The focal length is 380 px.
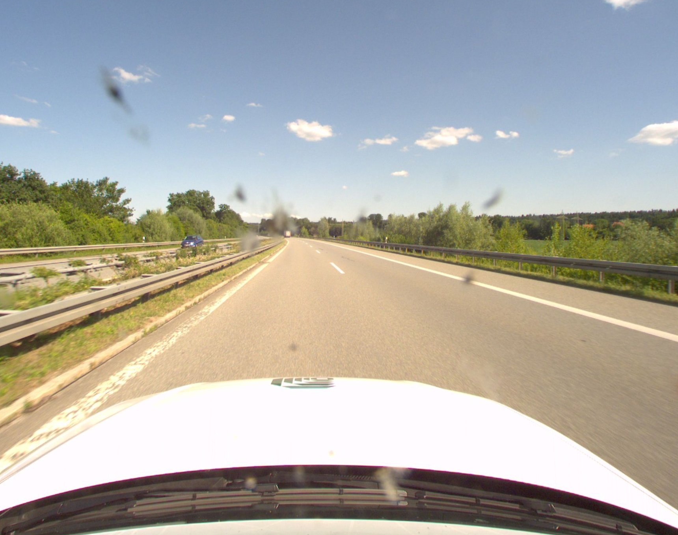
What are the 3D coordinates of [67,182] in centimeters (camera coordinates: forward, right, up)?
(5675, -4433, 1359)

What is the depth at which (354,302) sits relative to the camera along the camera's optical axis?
8849mm

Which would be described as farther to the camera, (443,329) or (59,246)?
(59,246)

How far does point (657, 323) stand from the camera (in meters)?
6.88

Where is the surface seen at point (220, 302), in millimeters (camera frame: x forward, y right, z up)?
(8737, -2790, -791)

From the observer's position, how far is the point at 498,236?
23.9 meters

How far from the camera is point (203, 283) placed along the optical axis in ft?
36.0

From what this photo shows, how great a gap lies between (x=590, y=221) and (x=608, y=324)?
1761 cm

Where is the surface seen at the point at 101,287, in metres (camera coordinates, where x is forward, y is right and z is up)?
(5.92, -3.90, -0.34)

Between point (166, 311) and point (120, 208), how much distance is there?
65.2m

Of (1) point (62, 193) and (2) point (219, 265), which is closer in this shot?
(2) point (219, 265)

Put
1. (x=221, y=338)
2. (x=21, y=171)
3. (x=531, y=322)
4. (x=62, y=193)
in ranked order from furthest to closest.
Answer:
(x=62, y=193) → (x=21, y=171) → (x=531, y=322) → (x=221, y=338)

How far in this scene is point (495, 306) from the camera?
330 inches

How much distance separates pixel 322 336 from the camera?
5.67 meters

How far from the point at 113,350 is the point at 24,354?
0.94 m

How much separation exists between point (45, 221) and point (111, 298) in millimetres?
27750

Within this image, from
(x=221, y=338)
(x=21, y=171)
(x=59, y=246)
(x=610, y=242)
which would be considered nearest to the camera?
(x=221, y=338)

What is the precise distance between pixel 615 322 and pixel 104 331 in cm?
834

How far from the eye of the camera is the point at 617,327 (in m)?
6.65

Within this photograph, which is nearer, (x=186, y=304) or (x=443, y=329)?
(x=443, y=329)

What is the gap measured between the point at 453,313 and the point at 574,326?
6.12ft

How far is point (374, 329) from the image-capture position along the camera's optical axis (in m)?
6.38

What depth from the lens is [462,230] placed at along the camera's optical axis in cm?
3550
